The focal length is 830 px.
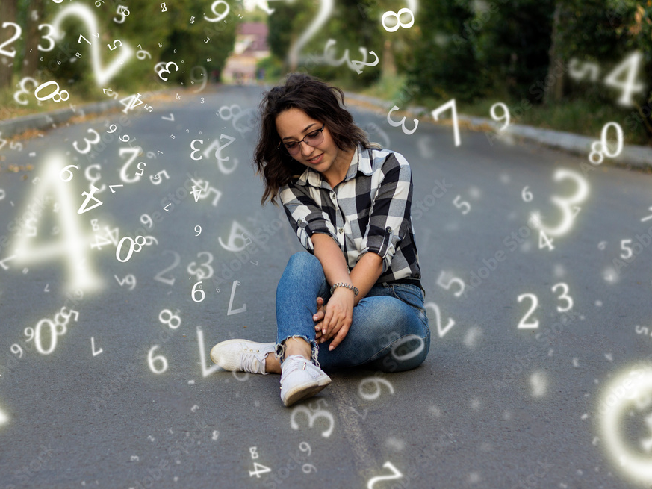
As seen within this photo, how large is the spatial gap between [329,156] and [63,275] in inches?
108

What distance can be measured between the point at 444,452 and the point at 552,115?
15.3 m

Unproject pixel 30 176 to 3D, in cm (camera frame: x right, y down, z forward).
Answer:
(-358, -82, 1004)

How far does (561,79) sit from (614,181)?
8.82 metres

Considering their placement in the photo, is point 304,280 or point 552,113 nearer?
point 304,280

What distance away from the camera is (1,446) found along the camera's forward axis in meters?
2.87

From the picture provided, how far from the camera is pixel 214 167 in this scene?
1164cm

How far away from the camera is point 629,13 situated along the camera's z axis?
12123 mm

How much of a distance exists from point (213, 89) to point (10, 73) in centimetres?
1769

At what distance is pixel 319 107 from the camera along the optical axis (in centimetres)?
339

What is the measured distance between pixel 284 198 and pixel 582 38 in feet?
40.4

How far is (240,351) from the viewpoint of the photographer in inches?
143

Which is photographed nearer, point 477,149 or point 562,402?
point 562,402

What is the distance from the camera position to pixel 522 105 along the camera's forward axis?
64.9 feet

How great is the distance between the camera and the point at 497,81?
2158 cm

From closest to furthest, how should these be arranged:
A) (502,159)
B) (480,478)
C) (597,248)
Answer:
(480,478) → (597,248) → (502,159)

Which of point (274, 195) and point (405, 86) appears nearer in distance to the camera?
point (274, 195)

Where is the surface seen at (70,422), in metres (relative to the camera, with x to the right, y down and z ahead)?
(-0.95, 0.67, 3.09)

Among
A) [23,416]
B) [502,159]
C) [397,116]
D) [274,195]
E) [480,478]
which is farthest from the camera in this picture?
[397,116]

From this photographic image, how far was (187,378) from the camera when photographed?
358cm

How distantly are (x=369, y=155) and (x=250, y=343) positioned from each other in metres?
0.98

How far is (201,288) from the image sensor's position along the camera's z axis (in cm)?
525

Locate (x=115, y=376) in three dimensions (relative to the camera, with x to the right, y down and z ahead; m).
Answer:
(-0.92, 0.57, 3.60)
